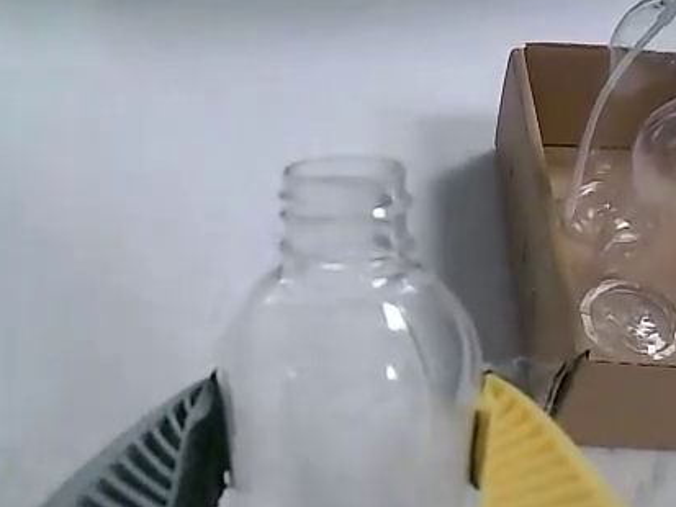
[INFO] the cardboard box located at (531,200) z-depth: 264 millimetres.
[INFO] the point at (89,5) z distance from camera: 418 millimetres.
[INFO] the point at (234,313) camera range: 277 millimetres.
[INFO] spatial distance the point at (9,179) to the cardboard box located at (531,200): 224 millimetres.
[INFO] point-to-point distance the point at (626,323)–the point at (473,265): 58 millimetres.
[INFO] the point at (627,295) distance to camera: 281 millimetres.
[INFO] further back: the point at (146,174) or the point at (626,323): The point at (146,174).
